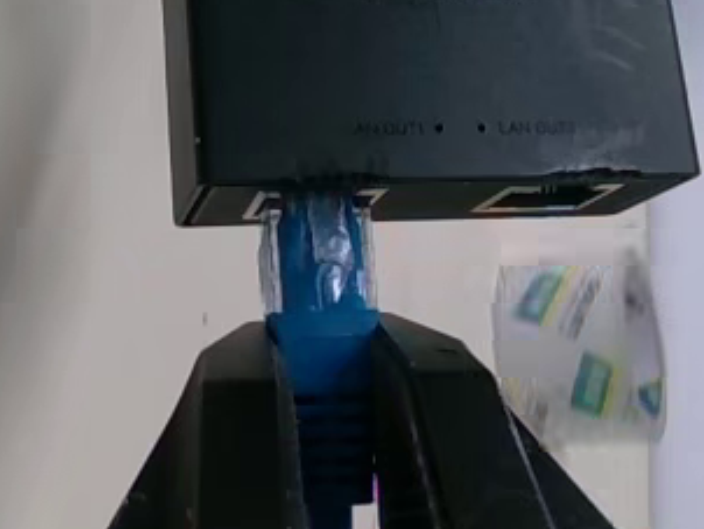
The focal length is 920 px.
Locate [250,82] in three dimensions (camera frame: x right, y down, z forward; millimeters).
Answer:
(-10, -18, 90)

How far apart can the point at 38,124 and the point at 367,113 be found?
0.450 feet

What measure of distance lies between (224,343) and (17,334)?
112 mm

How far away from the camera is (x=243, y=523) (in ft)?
0.205

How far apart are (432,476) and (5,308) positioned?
0.466 feet

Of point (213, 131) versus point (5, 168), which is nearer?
point (213, 131)

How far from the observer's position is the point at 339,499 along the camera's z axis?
0.303ft

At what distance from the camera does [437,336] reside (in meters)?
0.097

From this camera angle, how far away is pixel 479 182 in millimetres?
95

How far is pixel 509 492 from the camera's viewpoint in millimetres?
68

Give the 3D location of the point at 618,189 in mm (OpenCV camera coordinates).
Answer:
(29, -8, 106)

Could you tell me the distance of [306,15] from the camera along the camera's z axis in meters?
0.093

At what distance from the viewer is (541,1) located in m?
0.099

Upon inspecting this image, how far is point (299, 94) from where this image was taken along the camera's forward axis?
0.299 feet

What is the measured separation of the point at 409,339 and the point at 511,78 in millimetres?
29

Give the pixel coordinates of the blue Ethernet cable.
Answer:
(315, 292)

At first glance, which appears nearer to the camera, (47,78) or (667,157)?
(667,157)

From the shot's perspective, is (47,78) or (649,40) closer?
(649,40)
